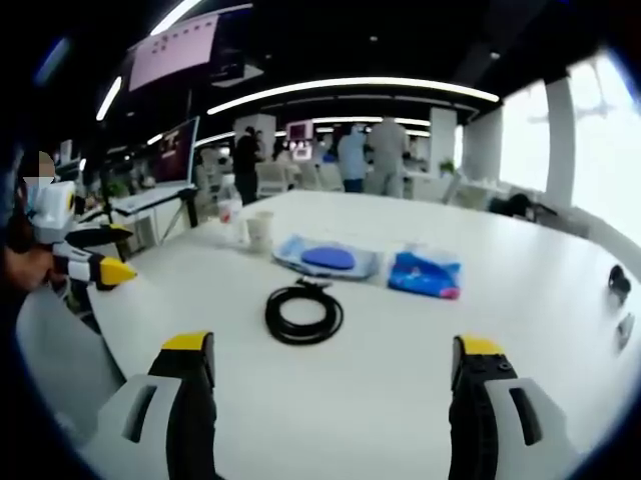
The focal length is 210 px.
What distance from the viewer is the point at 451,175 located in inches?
116.97

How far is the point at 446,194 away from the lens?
6.782 feet

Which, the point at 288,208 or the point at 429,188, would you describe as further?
the point at 429,188

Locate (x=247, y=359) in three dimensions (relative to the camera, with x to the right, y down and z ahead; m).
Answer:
(-0.097, 0.136, 0.209)

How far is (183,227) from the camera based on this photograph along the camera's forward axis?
167.0 cm

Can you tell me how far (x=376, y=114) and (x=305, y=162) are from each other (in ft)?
10.248

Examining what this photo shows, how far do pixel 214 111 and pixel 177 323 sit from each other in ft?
19.061

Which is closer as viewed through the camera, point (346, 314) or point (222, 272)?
point (346, 314)

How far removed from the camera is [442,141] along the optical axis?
462.0 cm

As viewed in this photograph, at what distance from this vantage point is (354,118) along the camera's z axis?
510.4cm

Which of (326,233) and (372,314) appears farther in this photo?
(326,233)

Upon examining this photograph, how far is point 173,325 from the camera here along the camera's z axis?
0.774ft

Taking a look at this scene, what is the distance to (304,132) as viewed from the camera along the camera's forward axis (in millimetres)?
3265

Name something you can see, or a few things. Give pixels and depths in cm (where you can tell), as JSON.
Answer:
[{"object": "cable coil", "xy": [303, 315]}, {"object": "disc", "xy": [330, 257], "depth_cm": 42.8}]

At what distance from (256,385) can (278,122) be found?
20.984 ft

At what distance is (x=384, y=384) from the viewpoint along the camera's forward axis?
0.600 feet

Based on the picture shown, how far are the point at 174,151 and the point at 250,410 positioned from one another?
842 mm

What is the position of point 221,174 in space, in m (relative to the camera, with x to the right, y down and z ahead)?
(-2.103, -1.339, 3.576)
